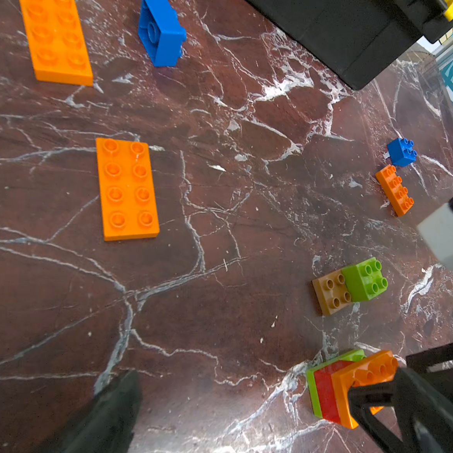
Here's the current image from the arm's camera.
Would getting the small blue brick near 402,154 to the lime green brick near 365,280 involve moving it closer to the camera or farther from the camera?
=> Closer
Does the small blue brick near 402,154 have to shift right or left so it's in the horizontal middle of the photo?
=> Left
Is the lime green brick near 365,280 broader than 1 inch?
=> Yes
